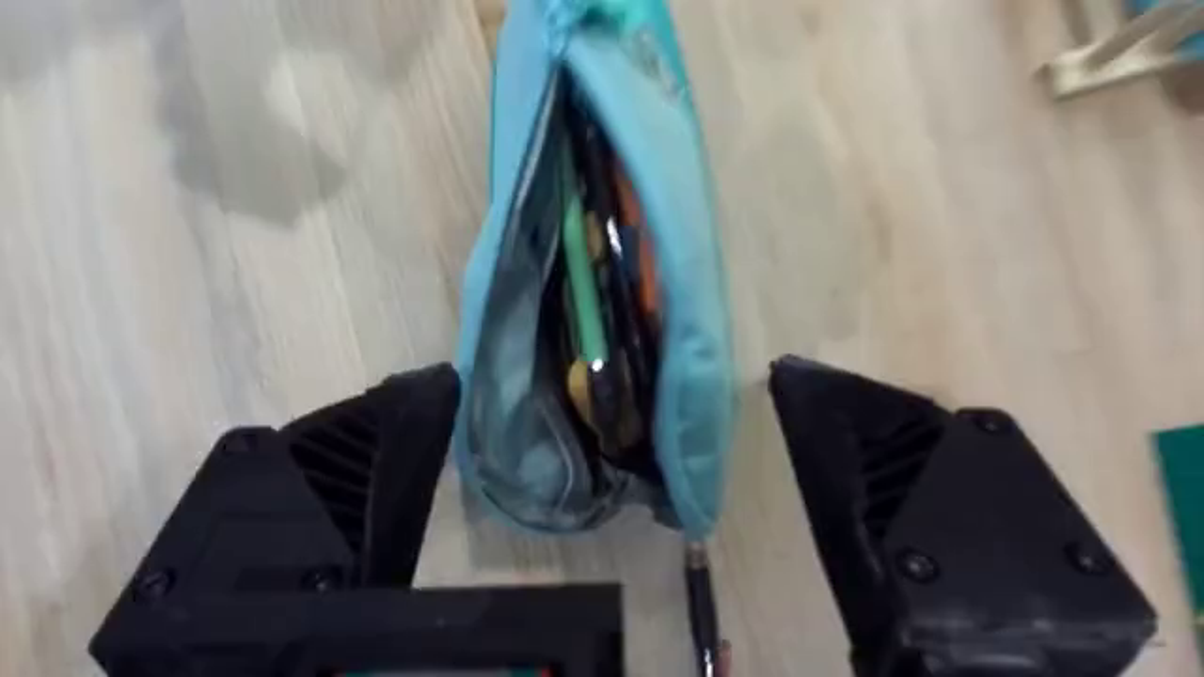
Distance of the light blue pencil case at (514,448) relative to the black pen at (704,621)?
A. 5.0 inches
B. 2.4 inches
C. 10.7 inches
A.
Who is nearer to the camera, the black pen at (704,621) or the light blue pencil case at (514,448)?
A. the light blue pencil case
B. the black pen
A.
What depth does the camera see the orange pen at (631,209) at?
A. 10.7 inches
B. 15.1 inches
A.
